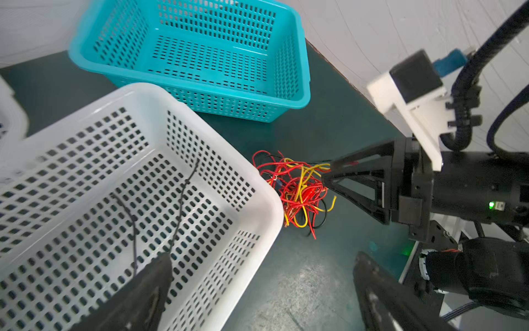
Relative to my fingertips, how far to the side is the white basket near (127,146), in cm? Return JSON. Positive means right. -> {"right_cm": -20.3}
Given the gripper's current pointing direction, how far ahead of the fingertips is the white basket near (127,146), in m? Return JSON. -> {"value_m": 0.197}
